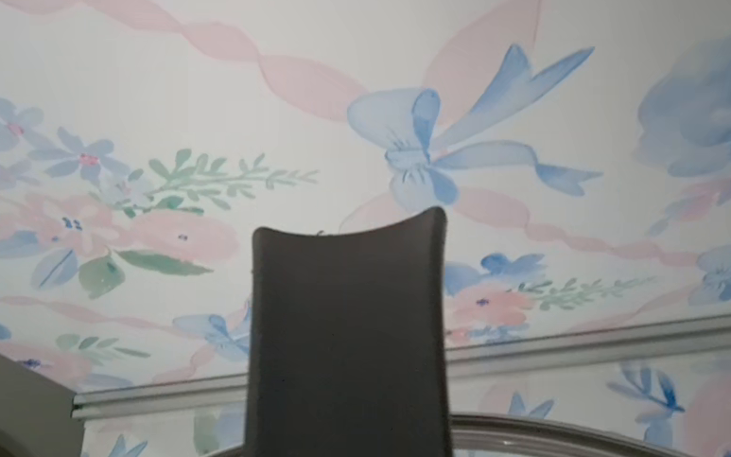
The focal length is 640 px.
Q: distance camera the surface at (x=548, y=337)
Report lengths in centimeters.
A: Approx. 70.2 cm
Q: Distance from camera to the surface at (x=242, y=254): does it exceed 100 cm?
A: No
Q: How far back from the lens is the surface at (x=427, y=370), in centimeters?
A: Approx. 10.4 cm
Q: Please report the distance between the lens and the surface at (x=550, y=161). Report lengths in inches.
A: Approx. 18.0 in
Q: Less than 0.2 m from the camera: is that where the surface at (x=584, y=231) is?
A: No
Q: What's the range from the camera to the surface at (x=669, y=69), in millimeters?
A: Approx. 387 mm
